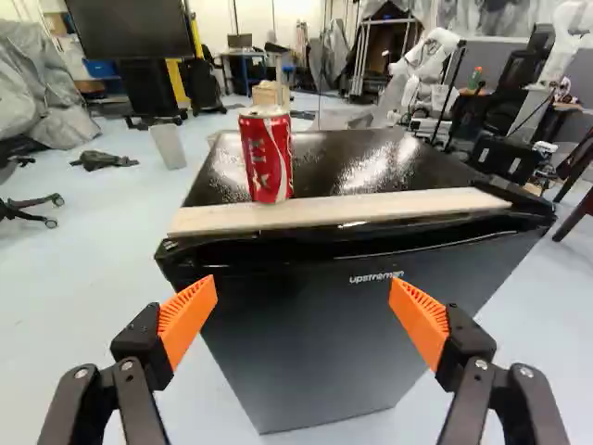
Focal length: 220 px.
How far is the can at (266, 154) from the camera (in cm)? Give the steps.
Actual size ≈ 5.4 cm
Edges: (243, 157), (290, 152)
Size in pixels = sqrt((290 - 243)^2 + (157 - 152)^2) = 47 px
Distance = focal length * actual size / size in pixels = 220 * 5.4 / 47 = 25.3 cm
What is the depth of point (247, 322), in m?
0.306
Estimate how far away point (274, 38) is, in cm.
626.5
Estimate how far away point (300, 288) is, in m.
0.274
